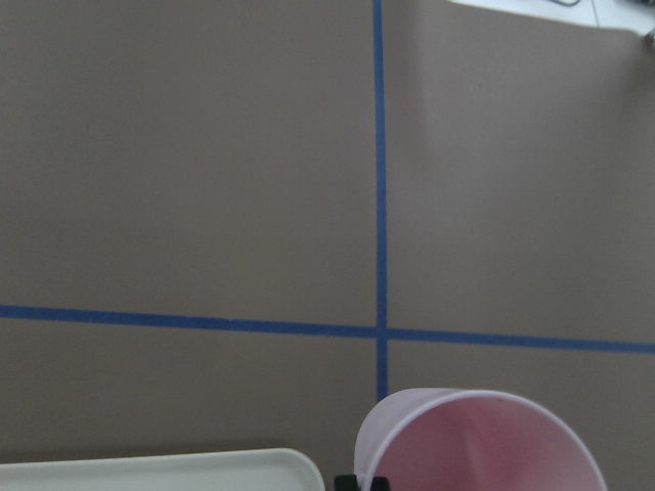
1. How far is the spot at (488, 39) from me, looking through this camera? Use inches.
24.7
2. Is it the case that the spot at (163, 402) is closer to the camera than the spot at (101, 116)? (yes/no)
Yes
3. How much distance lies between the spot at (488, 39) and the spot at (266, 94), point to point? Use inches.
12.7
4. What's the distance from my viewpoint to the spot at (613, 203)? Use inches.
22.8
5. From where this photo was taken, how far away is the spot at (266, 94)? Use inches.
20.1
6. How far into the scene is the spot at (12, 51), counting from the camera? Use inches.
18.0
